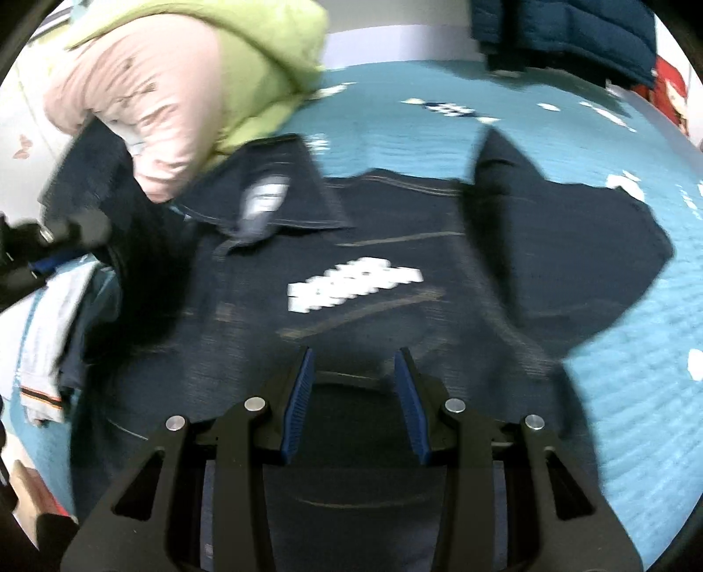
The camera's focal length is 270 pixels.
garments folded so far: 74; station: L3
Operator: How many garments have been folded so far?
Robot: So far, 74 garments have been folded.
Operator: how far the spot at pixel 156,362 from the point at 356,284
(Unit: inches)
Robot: 7 inches.
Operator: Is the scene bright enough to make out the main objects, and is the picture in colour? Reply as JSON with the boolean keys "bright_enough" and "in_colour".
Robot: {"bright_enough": true, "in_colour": true}
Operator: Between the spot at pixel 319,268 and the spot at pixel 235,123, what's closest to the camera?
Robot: The spot at pixel 319,268.
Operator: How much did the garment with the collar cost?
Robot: The photo can't tell us what the garment cost.
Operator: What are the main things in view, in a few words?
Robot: Dark denim jacket, blue patterned bedcover, pink and green bedding, dark puffy garment, black gripper
